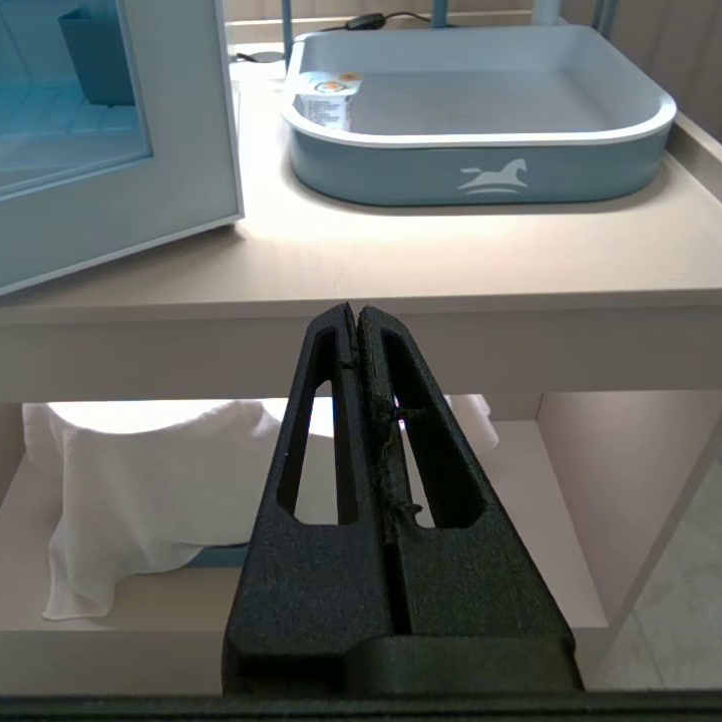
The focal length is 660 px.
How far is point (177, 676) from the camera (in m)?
0.872
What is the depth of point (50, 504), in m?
0.932
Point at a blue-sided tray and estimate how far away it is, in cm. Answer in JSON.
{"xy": [479, 164], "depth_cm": 52.8}
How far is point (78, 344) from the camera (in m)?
0.486
